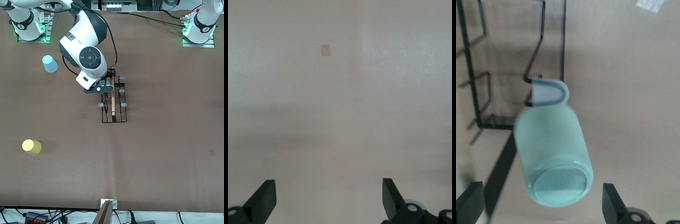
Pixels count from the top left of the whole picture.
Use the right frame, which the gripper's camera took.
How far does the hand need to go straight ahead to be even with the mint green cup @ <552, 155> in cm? 0.9
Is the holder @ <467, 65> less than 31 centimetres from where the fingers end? Yes
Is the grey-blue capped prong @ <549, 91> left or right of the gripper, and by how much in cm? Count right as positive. 0.5
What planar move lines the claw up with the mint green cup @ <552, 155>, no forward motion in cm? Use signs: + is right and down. (0.6, -2.4)
